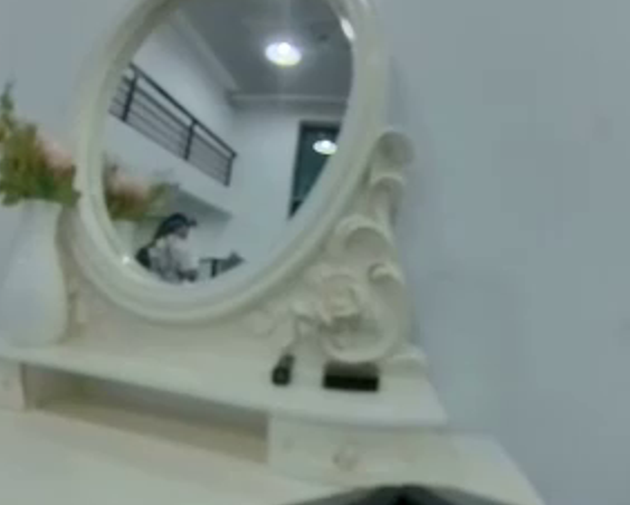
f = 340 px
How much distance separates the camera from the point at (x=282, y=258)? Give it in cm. 44.0
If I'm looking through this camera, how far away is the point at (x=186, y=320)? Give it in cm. 46.4
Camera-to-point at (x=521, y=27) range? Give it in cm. 49.7
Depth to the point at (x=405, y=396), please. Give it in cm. 33.7
